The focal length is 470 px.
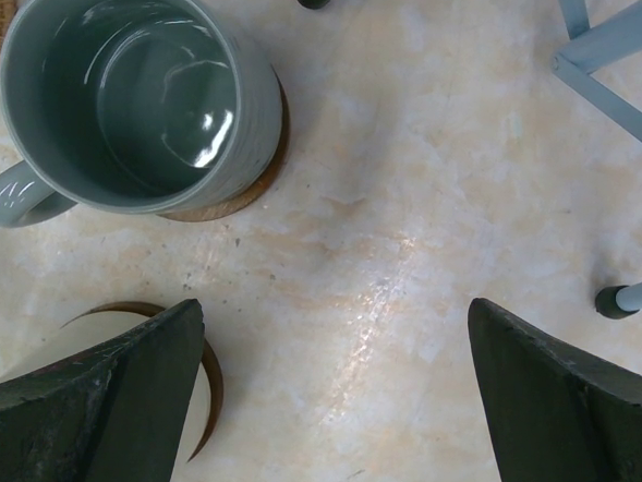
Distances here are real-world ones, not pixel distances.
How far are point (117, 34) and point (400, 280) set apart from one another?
19.9 centimetres

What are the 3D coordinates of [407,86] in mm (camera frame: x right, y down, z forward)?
(50, -89, 270)

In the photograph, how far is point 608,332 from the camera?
0.285 metres

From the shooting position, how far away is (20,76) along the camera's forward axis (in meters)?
0.184

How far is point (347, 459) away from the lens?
0.299 metres

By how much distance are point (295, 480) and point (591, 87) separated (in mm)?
282

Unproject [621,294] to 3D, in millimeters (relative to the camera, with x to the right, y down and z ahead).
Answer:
(168, 30, 251)

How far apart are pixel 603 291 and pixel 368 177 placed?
6.25 inches

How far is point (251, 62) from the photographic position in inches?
7.92

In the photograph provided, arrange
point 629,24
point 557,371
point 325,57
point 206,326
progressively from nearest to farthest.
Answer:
point 557,371, point 629,24, point 325,57, point 206,326

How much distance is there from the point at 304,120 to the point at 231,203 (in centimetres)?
6.3

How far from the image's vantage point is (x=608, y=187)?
274mm

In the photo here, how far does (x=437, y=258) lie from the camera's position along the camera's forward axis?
28.2 centimetres

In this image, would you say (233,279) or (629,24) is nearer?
(629,24)

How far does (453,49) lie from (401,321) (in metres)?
0.163

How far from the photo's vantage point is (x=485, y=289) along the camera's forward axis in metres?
0.283

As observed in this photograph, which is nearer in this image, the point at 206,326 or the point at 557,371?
the point at 557,371

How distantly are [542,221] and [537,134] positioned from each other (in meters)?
0.052

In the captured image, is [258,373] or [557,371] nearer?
[557,371]

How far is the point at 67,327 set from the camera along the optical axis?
263mm

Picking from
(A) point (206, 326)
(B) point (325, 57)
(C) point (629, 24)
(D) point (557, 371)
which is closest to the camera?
(D) point (557, 371)

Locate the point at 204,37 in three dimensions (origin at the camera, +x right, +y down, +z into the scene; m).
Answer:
(-0.060, -0.106, 0.248)

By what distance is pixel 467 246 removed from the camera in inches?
11.03
